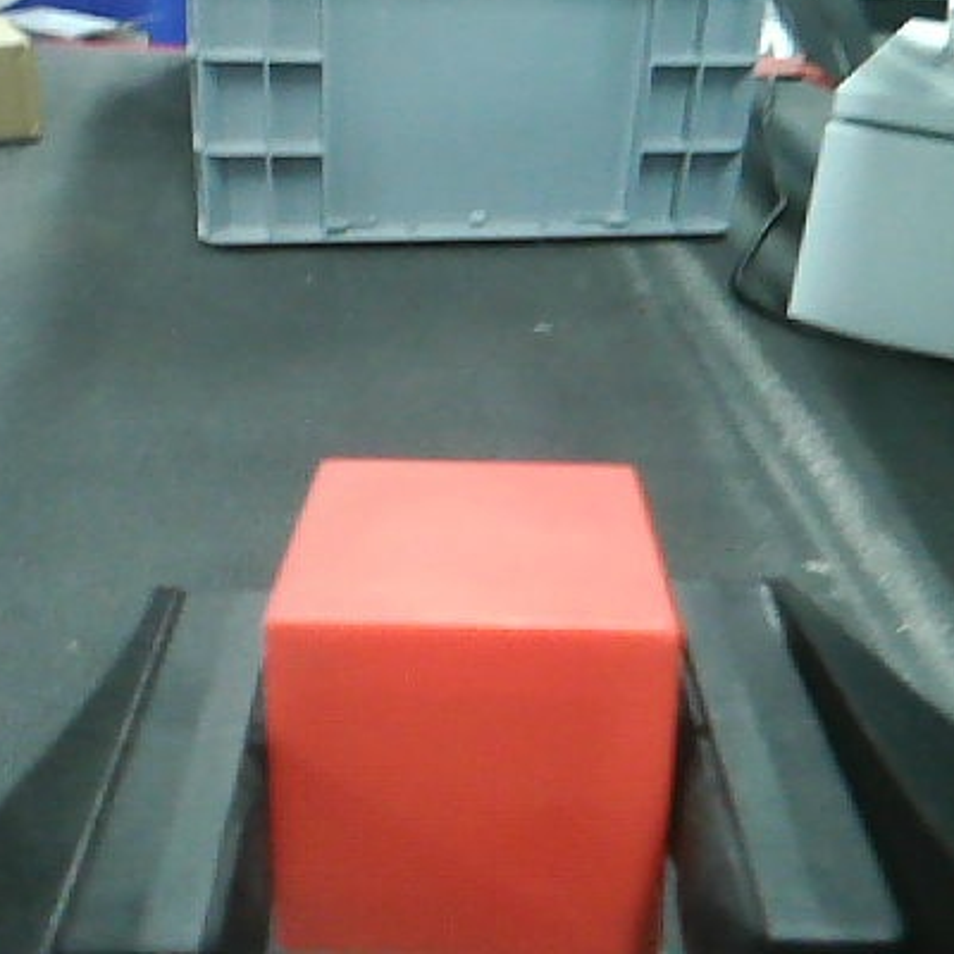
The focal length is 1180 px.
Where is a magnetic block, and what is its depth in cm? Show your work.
Position in the image: (475, 626)
Endpoints: (268, 707), (676, 707)
Apparent size = 676 - 268 = 408 px
True size ≈ 3.2 cm
Distance = focal length · true size / apparent size = 1180 · 3.2 / 408 = 9.3 cm
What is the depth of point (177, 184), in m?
0.93
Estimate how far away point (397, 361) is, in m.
0.68
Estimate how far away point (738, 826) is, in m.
0.08
